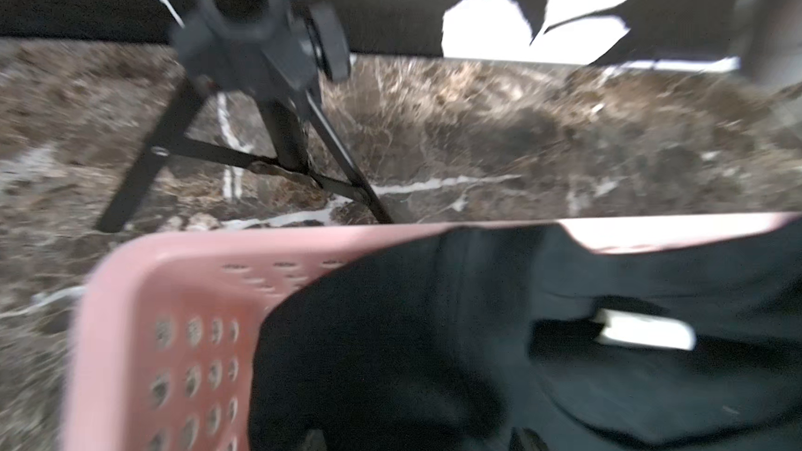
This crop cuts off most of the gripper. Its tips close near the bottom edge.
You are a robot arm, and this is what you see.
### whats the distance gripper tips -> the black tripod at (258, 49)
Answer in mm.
120

